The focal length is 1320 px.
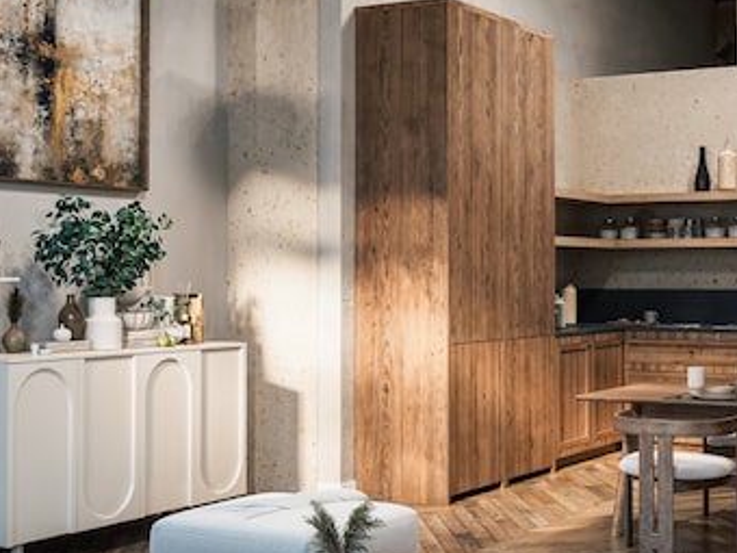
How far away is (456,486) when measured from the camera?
26.8 ft

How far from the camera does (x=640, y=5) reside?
42.9ft

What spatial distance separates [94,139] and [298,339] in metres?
1.85

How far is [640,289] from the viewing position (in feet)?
37.4

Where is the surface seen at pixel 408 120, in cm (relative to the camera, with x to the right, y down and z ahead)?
(25, -97, 820)

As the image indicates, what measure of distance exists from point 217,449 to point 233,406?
0.88ft

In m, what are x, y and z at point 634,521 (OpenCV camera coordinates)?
(1.49, 1.37, 7.39)

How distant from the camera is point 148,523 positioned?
7.58 m

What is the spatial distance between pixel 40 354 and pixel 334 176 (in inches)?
98.2

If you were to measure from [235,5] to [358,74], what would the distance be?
3.22ft

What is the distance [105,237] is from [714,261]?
5886 millimetres

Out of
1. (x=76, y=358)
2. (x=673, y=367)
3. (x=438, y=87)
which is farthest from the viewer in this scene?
(x=673, y=367)

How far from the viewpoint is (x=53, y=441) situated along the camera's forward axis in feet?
21.1

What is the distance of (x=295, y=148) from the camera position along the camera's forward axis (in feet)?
27.6

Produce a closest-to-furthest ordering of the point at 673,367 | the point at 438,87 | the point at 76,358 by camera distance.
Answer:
1. the point at 76,358
2. the point at 438,87
3. the point at 673,367

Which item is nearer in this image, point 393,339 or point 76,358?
point 76,358

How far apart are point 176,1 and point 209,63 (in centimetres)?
48

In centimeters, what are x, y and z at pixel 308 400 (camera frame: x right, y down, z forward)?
(-38, 78, 844)

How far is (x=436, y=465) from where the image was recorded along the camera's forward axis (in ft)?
26.5

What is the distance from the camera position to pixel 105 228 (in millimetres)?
7195

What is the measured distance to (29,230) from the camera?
23.6 feet

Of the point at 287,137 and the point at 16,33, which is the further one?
the point at 287,137

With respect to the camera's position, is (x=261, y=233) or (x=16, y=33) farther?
(x=261, y=233)
